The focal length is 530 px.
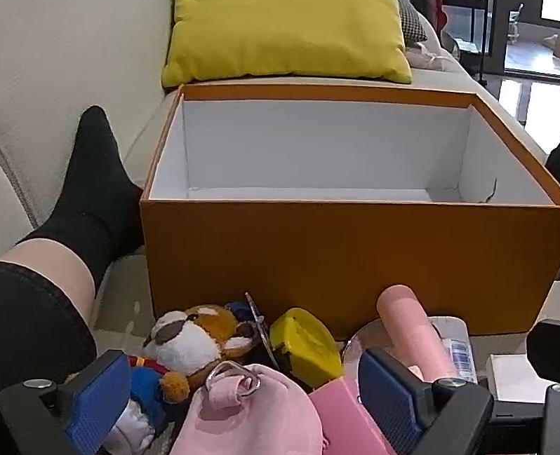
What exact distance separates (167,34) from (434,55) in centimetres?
56.3

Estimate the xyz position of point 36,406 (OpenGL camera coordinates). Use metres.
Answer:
(-0.044, -0.033, -0.085)

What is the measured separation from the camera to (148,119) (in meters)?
0.782

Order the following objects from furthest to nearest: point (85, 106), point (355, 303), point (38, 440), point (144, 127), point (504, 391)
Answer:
point (144, 127)
point (85, 106)
point (355, 303)
point (504, 391)
point (38, 440)

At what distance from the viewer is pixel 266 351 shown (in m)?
0.294

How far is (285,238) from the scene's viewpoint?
31.1 centimetres

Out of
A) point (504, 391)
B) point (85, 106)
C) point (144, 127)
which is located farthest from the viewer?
point (144, 127)

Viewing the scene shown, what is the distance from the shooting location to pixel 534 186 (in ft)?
1.213

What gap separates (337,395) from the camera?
0.867 ft

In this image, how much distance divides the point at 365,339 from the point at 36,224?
0.329 m

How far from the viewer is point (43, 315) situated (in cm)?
28.8

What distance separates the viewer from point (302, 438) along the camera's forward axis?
9.18 inches

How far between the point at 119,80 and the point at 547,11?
3680mm

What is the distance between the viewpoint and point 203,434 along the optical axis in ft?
0.822

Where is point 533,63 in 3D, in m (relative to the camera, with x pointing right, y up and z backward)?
(1.514, 0.971, -2.752)

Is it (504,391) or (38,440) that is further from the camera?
(504,391)

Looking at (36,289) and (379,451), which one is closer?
(379,451)

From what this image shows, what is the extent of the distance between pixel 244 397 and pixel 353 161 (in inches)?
12.29

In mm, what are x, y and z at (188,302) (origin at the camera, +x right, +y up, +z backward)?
(-60, -49, -339)

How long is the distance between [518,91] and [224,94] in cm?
241.3

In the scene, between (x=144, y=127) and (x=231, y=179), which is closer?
(x=231, y=179)

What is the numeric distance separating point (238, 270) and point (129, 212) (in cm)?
20.5

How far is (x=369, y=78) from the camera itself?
868 millimetres
